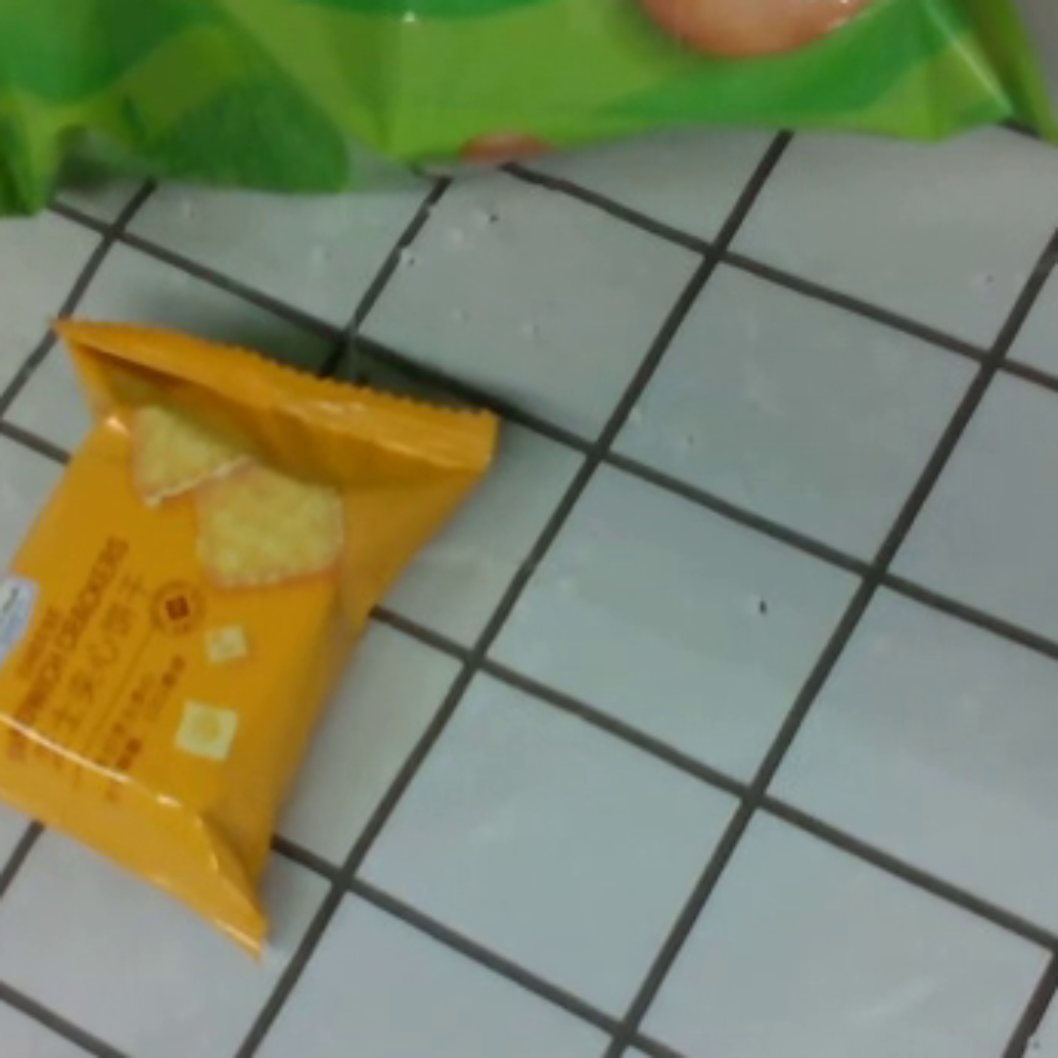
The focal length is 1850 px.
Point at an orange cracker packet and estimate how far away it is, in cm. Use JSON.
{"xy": [145, 676], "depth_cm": 26.2}
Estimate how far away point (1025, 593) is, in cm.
27.2
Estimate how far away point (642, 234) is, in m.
0.30
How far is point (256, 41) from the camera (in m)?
0.26
